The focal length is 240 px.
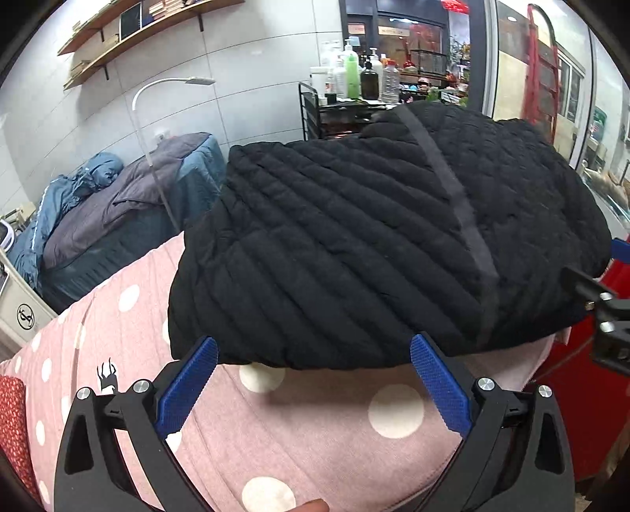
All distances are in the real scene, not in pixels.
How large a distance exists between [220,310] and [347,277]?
0.315 feet

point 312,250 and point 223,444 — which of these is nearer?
point 312,250

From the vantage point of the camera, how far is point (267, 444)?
24.0cm

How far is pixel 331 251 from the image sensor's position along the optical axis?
170 millimetres

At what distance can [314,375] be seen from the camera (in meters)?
0.298

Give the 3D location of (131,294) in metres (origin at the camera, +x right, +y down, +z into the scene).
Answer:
(-0.424, 0.067, 0.439)

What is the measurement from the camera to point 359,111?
0.797 meters

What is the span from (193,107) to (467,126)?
1572mm

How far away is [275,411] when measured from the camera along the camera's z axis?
27.0 centimetres

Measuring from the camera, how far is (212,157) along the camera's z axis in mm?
1074

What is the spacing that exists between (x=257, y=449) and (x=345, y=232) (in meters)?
0.282

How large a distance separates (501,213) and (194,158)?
1.141m

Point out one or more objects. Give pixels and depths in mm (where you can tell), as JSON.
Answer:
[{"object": "pink polka-dot blanket", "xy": [299, 433], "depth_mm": 248}, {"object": "black quilted jacket", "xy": [354, 244], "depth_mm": 166}, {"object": "white lamp", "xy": [199, 81]}]

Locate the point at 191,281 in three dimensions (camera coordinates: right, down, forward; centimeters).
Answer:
(-10.1, 1.3, 18.1)

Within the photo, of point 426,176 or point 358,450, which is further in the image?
point 358,450

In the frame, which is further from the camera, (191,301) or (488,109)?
(488,109)

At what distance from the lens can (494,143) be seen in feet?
0.569

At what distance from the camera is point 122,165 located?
1.228 m
